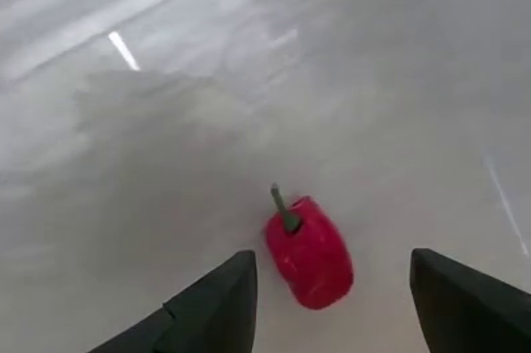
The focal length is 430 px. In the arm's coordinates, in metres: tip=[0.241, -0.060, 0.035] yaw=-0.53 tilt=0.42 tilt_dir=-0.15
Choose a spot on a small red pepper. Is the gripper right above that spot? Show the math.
Small red pepper: pixel (307, 247)
Spot straight below the gripper: (299, 250)
Offset right in the image ≈ 0.002 m
Offset up in the image ≈ 0.000 m
Image right, in the arm's axes = (cos(yaw), sin(yaw)) = (cos(-0.53), sin(-0.53)) = (0.863, -0.506)
Image up, in the arm's axes = (-sin(yaw), cos(yaw)) = (0.506, 0.863)
Move = offset right · image right + offset up · image up = 0.002 · (0.863, -0.506) + 0.000 · (0.506, 0.863) = (0.002, -0.001) m
Goal = tip + move = (0.241, -0.060) + (0.002, -0.001) = (0.243, -0.061) m
Distance to move = √(0.002² + (-0.001)²) = 0.002 m
Lined up (within 0.02 m)? 0.002 < 0.02, so yes
